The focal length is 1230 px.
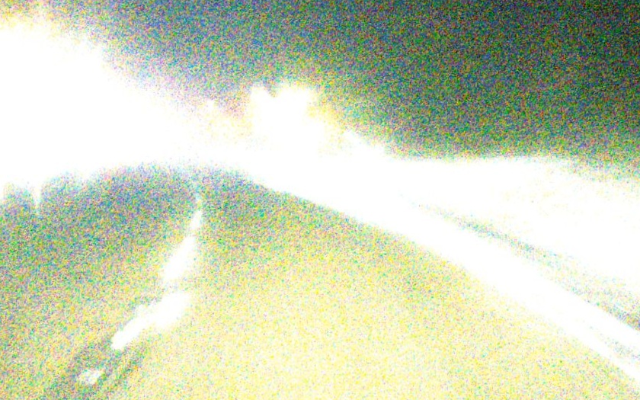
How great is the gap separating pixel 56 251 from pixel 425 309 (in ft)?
20.9

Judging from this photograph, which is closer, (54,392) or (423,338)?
(54,392)

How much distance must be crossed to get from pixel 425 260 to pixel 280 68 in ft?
138

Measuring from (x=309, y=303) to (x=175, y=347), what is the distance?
2.48 m

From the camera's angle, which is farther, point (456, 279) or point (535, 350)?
point (456, 279)

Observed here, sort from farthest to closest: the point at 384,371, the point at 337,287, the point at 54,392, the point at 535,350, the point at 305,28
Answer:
the point at 305,28, the point at 337,287, the point at 535,350, the point at 384,371, the point at 54,392

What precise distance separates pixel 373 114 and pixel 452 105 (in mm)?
12876

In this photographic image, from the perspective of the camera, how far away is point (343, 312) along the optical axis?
10865mm

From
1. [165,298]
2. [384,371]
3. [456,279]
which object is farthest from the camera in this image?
[456,279]

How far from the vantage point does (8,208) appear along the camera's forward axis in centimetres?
2315

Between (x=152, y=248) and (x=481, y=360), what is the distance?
801 centimetres

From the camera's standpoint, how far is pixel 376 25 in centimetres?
5123

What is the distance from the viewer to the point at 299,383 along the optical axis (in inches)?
311

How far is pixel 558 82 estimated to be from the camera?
3177cm

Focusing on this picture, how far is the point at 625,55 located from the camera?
27843 mm

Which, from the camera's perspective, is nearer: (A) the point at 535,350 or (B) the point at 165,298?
(A) the point at 535,350

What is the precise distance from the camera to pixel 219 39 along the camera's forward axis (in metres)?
57.0

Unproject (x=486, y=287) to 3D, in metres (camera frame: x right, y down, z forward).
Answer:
(1.74, 0.87, 12.90)

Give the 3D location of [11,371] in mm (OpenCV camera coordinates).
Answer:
(-1968, 1040, 7979)

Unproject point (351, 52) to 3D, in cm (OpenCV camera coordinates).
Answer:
(132, -589, 5152)

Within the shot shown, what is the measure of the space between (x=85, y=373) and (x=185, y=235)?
33.9 ft

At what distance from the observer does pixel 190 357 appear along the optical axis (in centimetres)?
865

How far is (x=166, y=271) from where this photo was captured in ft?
44.5
